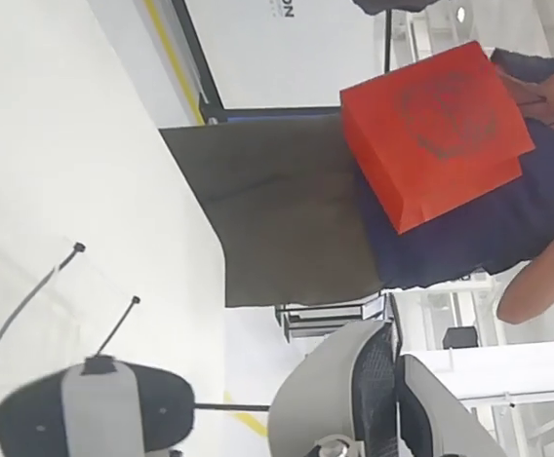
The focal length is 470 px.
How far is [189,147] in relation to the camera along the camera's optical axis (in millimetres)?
871

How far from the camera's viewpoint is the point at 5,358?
1.015 ft

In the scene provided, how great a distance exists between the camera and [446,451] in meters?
0.084

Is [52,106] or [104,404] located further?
[52,106]

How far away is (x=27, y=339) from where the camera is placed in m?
0.332

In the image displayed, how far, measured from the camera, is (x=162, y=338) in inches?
21.49

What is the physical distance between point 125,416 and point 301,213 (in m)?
0.671

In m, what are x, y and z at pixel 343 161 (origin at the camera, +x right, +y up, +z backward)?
(0.117, 0.115, -0.832)

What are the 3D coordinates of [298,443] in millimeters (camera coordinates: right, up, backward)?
(4, -47, -96)

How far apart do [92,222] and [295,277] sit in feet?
1.494

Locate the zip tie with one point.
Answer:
[230, 405]

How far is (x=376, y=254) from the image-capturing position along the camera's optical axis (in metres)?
0.803

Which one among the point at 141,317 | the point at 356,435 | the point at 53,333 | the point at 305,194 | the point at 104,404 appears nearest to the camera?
the point at 356,435

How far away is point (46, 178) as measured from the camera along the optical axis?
38.9 centimetres

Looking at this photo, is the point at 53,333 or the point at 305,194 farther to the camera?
the point at 305,194

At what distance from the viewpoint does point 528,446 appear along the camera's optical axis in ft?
11.596

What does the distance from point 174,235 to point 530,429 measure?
13.782 feet

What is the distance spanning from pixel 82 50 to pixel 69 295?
0.694ft
